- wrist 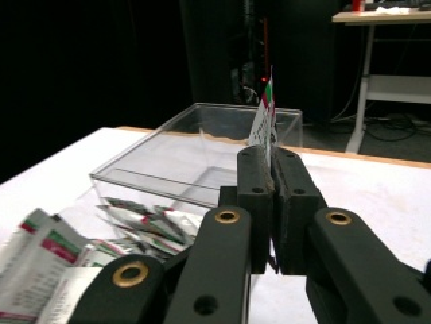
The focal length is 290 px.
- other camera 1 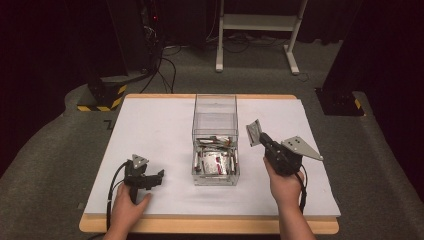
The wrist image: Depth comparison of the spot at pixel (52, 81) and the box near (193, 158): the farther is the spot at pixel (52, 81).
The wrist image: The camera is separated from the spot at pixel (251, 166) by 9.5 cm.
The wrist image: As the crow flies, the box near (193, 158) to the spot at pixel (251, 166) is 34.0 cm.
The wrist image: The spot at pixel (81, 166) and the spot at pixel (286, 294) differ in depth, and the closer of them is the spot at pixel (286, 294).
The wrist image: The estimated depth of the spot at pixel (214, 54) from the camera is 153.8 cm.
